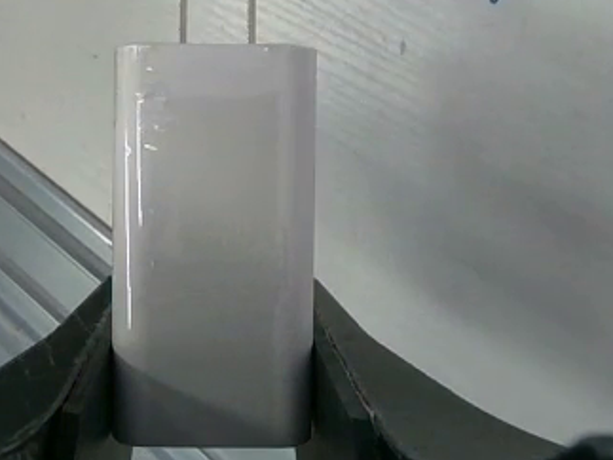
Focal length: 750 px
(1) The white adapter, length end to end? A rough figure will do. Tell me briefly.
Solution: Tip to tip, the white adapter measures about 6 cm.
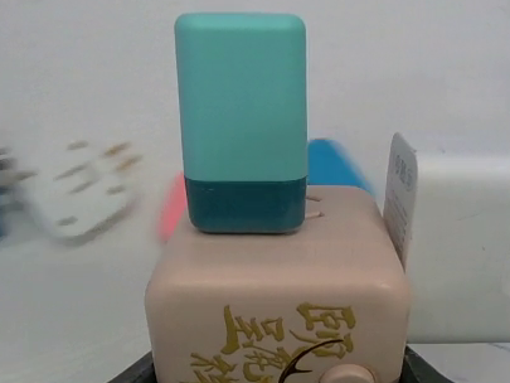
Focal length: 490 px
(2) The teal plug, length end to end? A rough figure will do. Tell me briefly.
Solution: Tip to tip, the teal plug measures about 4 cm.
